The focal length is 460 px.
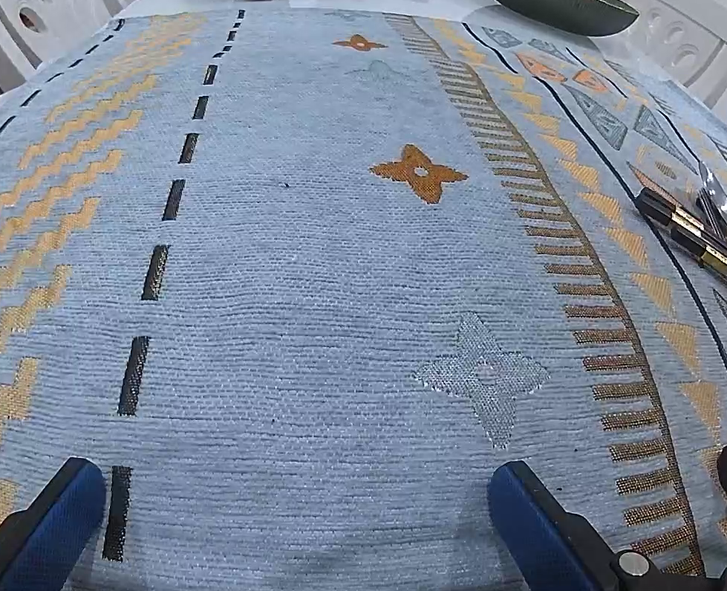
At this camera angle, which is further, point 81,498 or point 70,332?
point 70,332

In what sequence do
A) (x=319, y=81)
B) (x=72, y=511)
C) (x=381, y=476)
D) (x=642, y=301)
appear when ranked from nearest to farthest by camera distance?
(x=72, y=511) → (x=381, y=476) → (x=642, y=301) → (x=319, y=81)

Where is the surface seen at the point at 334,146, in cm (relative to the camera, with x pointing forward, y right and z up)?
(19.8, -1.1, 6.7)

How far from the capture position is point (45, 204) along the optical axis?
0.158 m

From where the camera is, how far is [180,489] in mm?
95

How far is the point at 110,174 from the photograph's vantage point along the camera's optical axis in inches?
6.81

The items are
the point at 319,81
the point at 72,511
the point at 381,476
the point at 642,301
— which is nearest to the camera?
the point at 72,511

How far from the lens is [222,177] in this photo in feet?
0.576

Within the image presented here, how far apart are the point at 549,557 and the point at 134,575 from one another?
0.089 m

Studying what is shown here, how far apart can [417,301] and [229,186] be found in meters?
0.087

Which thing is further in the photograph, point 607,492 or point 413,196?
point 413,196

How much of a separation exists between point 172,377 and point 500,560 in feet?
0.319

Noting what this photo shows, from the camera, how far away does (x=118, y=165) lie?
0.178m

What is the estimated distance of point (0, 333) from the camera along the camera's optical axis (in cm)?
11.5

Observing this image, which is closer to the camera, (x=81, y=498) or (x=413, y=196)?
(x=81, y=498)

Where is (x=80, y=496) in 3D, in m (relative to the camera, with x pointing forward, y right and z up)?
(0.078, -0.060, -0.043)

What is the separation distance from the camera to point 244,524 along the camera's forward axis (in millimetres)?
92

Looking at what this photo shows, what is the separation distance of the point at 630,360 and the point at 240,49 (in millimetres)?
297

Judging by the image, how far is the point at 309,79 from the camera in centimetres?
24.9

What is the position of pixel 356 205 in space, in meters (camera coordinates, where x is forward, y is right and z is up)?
(0.171, -0.002, 0.034)

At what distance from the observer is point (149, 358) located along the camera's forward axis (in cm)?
11.8

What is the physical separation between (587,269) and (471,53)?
24.3cm

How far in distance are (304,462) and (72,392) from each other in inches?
2.69
